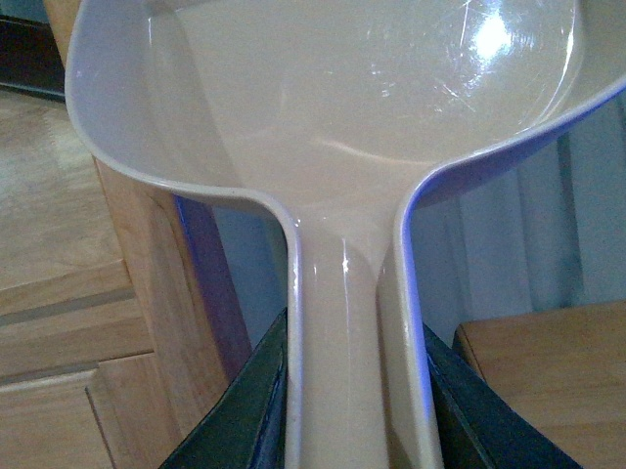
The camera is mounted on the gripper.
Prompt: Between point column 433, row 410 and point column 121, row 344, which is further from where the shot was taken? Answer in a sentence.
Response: Between point column 121, row 344 and point column 433, row 410, the one lying at greater depth is point column 121, row 344.

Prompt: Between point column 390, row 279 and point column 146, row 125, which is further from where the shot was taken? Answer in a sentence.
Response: Between point column 146, row 125 and point column 390, row 279, the one lying at greater depth is point column 146, row 125.

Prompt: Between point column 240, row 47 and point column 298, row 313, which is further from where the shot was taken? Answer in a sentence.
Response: Between point column 298, row 313 and point column 240, row 47, the one lying at greater depth is point column 240, row 47.

